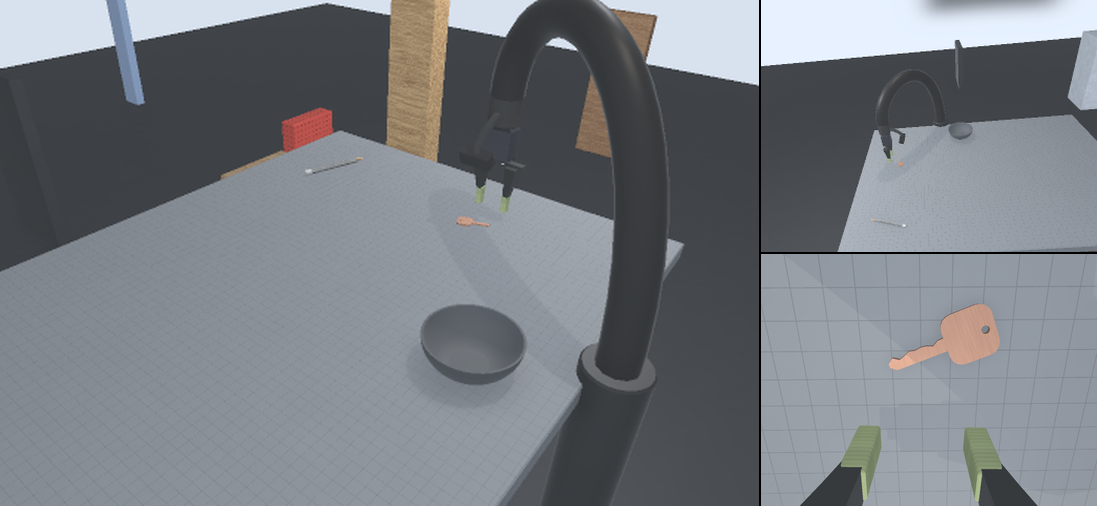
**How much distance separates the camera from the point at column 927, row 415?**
About 13.5 cm

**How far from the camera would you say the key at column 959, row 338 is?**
About 11.7 cm

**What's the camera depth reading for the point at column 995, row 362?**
About 12.5 cm

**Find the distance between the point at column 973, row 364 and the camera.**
About 12.6 cm

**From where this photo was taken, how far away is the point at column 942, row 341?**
About 11.8 cm

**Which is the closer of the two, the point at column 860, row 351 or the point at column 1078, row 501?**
The point at column 860, row 351

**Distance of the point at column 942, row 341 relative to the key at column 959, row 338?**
About 0.8 cm

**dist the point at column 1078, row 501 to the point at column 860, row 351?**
About 16.5 cm

